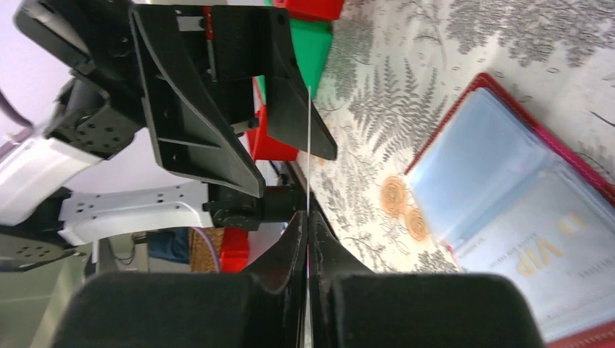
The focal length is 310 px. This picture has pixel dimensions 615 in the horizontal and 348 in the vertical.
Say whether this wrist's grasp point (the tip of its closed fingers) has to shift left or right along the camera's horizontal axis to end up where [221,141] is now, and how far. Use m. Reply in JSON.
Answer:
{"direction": "left", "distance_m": 0.051}

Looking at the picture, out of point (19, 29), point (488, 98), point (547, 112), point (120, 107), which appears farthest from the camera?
point (120, 107)

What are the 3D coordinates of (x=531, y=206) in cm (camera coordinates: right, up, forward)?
(12.2, -1.6, 17.1)

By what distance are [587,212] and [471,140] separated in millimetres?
77

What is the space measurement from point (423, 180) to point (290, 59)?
0.138m

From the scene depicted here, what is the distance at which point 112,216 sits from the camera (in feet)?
1.381

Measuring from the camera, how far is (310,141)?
0.234 meters

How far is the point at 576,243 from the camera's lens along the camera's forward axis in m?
0.151

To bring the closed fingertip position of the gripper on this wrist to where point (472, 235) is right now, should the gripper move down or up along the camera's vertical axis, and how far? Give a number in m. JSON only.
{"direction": "down", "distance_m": 0.020}

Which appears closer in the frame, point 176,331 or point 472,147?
point 176,331

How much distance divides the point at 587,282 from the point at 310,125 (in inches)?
6.96

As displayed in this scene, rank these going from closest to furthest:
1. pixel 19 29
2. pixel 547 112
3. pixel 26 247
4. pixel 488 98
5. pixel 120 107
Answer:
pixel 547 112 → pixel 488 98 → pixel 19 29 → pixel 120 107 → pixel 26 247

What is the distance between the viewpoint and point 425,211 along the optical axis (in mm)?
246

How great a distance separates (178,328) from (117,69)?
11.00 inches

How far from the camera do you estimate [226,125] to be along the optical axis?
0.594 feet

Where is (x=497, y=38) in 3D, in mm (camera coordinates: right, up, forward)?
(122, 90, 202)

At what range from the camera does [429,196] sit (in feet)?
0.791

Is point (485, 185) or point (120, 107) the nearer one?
point (485, 185)

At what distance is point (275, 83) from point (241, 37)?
0.040 m

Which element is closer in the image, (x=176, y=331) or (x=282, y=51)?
(x=176, y=331)

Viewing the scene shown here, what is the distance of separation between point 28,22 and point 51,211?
289 mm

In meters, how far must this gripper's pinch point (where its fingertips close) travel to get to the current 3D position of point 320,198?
0.316

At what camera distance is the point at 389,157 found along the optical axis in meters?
0.309

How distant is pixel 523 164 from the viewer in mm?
177

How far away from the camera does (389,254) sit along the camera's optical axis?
30.8cm

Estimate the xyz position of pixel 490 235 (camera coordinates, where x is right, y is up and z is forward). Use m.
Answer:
(0.112, -0.036, 0.194)

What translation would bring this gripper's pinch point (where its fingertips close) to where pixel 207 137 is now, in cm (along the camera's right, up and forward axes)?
(-6.2, 4.3, 4.1)
